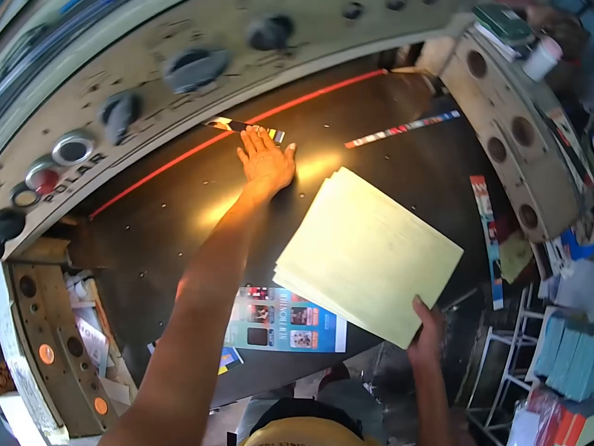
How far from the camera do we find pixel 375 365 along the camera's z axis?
51.50 inches

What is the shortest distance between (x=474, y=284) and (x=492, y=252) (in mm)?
922

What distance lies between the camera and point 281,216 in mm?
639

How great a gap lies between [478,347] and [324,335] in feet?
4.354

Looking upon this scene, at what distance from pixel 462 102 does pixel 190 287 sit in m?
0.577

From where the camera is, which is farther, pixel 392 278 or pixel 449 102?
pixel 449 102

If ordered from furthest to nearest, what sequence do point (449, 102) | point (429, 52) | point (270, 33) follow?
point (449, 102) → point (429, 52) → point (270, 33)

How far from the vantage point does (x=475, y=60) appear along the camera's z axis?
1.173 feet

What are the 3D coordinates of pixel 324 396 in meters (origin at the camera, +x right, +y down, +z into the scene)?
(0.079, 0.514, 0.737)

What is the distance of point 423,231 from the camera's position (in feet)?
1.591

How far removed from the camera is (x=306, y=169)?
0.604m

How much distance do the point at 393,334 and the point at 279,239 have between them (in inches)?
12.58

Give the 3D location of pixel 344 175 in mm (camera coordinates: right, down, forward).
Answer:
(87, -87, 521)

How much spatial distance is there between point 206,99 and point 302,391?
1538 millimetres

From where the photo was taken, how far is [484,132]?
1.432 ft

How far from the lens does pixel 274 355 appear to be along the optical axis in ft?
1.759

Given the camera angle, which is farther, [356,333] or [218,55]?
[356,333]

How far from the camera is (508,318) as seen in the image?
1.246 m

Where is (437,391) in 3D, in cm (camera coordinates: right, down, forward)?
(24.6, 29.4, 39.3)

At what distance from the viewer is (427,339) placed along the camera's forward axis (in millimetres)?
430

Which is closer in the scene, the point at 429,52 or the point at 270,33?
the point at 270,33

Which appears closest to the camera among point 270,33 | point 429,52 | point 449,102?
point 270,33

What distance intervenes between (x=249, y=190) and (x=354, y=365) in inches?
48.16
